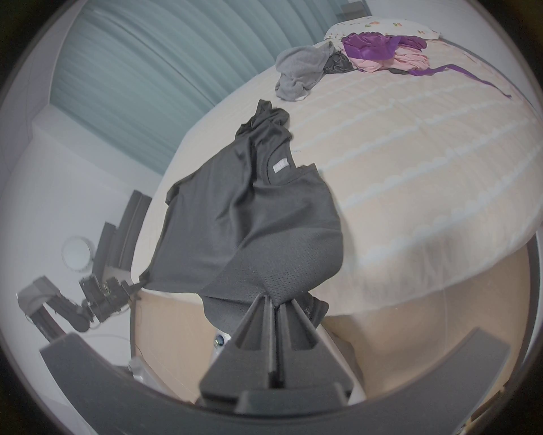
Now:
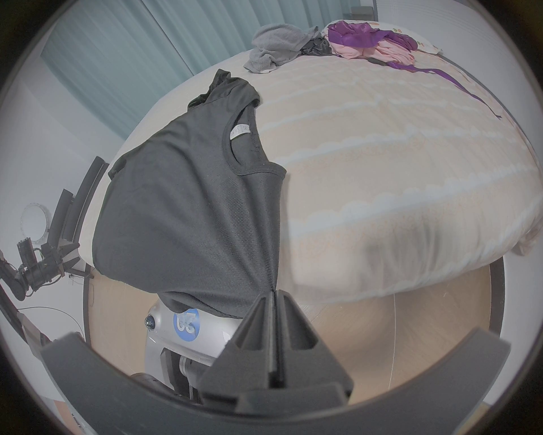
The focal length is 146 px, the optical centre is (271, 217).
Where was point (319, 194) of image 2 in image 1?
[394, 224]
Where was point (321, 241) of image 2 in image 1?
[402, 259]
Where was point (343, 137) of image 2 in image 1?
[401, 170]
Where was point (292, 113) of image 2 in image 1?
[350, 147]
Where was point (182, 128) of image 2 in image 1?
[240, 166]
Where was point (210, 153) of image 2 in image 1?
[287, 192]
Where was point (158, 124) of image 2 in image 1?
[202, 159]
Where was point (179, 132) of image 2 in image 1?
[238, 169]
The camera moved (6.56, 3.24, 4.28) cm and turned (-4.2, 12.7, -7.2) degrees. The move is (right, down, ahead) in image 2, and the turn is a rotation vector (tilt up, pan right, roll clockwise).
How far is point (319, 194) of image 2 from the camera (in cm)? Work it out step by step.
In image 1: (394, 224)
Lens distortion: too large to triangulate
Depth by eye ≈ 12.4 cm
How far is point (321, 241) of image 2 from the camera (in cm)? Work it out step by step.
In image 1: (402, 259)
Lens distortion: too large to triangulate
Depth by eye ≈ 11.1 cm
